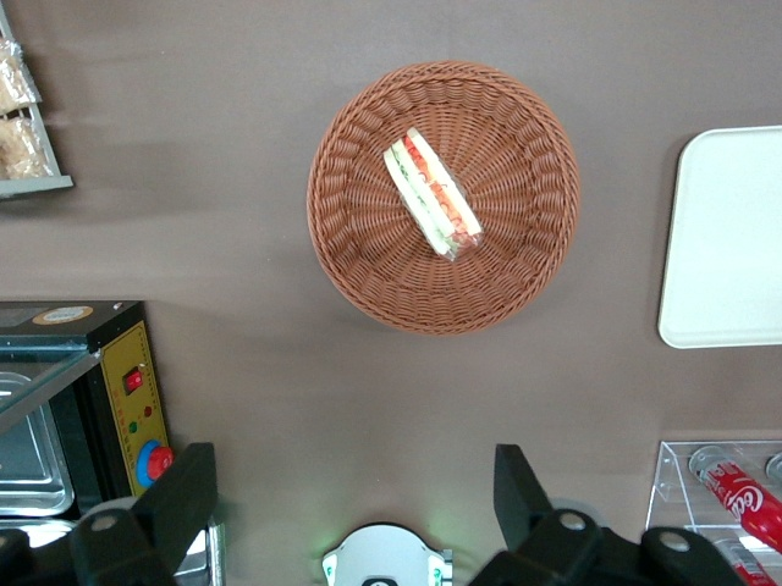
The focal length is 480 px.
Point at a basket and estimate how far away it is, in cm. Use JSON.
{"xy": [354, 244], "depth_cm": 56.9}
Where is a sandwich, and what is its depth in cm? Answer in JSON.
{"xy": [430, 194], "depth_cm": 46.9}
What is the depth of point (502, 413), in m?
0.65
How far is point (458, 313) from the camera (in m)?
0.57
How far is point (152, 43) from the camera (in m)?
0.52
